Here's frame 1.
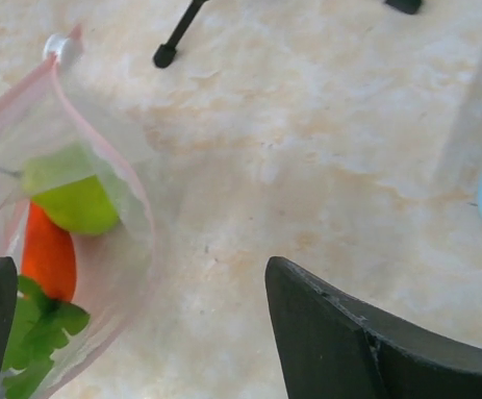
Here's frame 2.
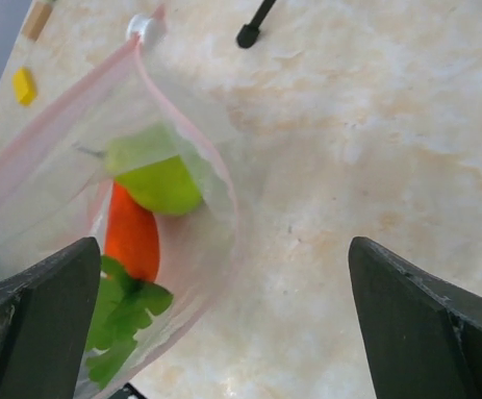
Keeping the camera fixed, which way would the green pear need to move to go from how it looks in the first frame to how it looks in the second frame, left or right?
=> right
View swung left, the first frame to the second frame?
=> yes
